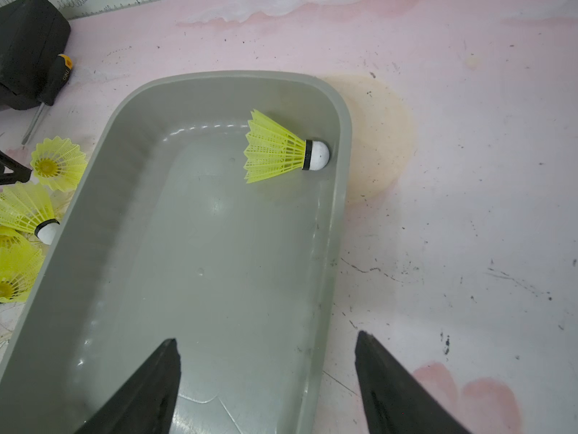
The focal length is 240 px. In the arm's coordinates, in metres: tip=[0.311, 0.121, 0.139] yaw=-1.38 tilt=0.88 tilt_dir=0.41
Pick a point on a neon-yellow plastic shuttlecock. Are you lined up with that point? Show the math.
Neon-yellow plastic shuttlecock: pixel (277, 152)
Going straight down, the gripper lands at: (303, 334)
Offset right in the picture ~ -0.011 m
Offset up in the picture ~ 0.142 m
Picture right, in the arm's axes = (cos(yaw), sin(yaw)) = (cos(-1.38), sin(-1.38)) = (0.190, -0.982)
Picture up, in the arm's axes = (-sin(yaw), cos(yaw)) = (0.982, 0.190)
Move = offset right * picture right + offset up * picture up = -0.011 * (0.190, -0.982) + 0.142 * (0.982, 0.190) = (0.137, 0.038) m
New position = tip + move = (0.311, 0.121) + (0.137, 0.038) = (0.448, 0.159) m
Length of the move = sqrt(0.137**2 + 0.038**2) = 0.142 m
Lined up (within 0.02 m)? 0.142 >= 0.02, so no
